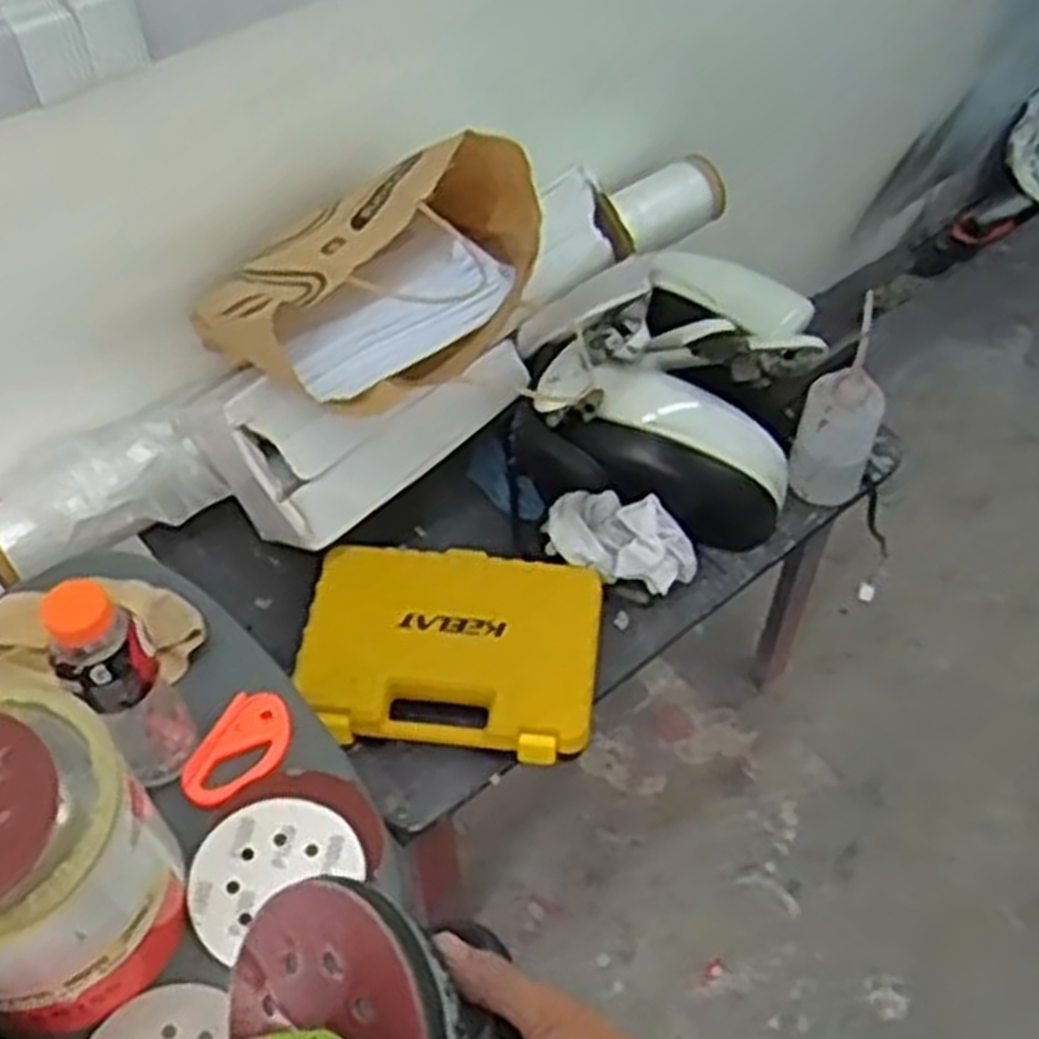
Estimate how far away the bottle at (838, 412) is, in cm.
118.8
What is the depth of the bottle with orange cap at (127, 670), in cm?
80.3
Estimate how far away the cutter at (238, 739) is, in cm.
89.1
